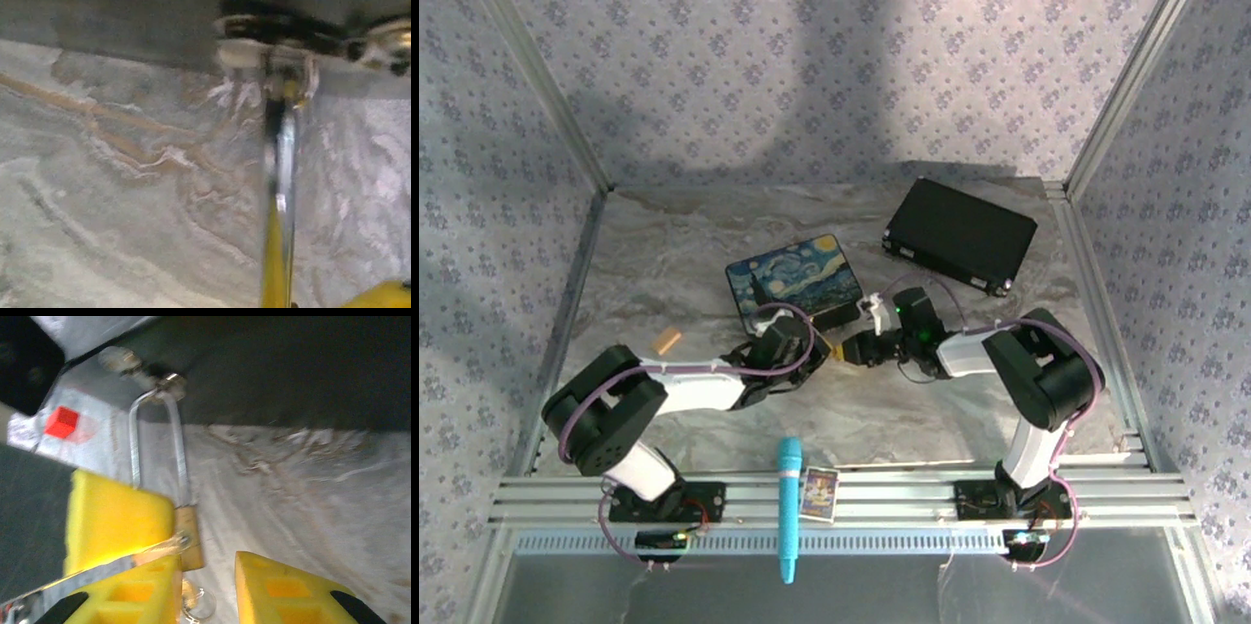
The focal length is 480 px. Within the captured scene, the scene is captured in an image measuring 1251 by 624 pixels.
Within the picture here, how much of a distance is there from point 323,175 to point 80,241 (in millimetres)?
94

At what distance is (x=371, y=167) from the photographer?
193 mm

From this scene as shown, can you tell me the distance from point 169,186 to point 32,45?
0.151 feet

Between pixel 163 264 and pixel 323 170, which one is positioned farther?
pixel 323 170

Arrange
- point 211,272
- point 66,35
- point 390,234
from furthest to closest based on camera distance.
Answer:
point 390,234 → point 211,272 → point 66,35

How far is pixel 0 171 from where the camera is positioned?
97 millimetres

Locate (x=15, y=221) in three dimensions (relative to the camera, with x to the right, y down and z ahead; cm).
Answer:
(-3.8, 1.4, 10.0)

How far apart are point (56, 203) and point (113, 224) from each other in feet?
0.05

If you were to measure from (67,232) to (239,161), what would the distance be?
54mm

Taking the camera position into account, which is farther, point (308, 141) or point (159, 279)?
point (308, 141)

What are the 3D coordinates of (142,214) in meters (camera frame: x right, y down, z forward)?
(-0.015, 0.015, 0.120)

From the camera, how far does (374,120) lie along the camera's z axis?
19.0 centimetres

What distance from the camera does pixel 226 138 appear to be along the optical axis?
0.447 ft

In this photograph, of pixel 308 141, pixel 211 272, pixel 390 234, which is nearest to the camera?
pixel 211 272

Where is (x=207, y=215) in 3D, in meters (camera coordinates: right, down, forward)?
(0.001, 0.017, 0.134)

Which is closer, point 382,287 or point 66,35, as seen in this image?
point 66,35

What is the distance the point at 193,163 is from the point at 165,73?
0.081ft

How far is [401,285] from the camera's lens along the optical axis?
5.52 inches

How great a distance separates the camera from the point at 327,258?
17.7 centimetres

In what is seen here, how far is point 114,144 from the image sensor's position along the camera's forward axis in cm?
11.3

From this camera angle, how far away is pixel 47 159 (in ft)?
0.34

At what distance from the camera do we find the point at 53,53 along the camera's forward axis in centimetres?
10.2
